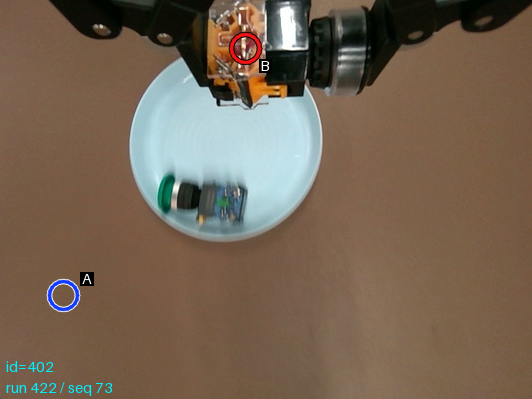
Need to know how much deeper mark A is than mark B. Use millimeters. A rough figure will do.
203 millimeters
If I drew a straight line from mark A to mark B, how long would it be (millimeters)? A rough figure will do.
327 millimeters
